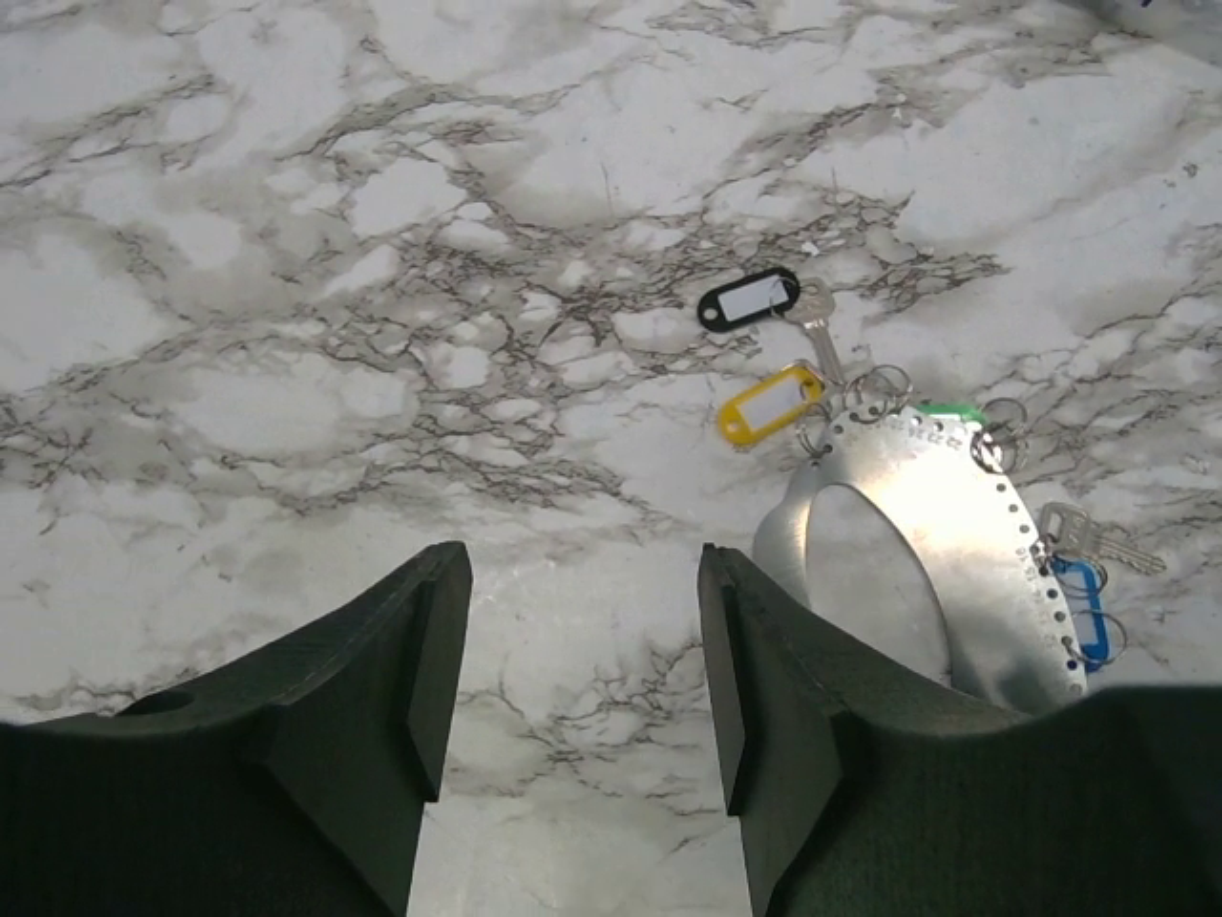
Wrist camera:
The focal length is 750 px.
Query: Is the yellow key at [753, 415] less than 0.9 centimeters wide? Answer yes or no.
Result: no
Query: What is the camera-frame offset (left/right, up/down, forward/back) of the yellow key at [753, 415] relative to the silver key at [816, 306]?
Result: 3.1 centimeters left, then 5.1 centimeters down, then 1.1 centimeters back
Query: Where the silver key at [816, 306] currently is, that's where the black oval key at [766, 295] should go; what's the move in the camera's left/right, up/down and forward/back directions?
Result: 2.3 centimeters right, then 0.5 centimeters down, then 0.1 centimeters forward
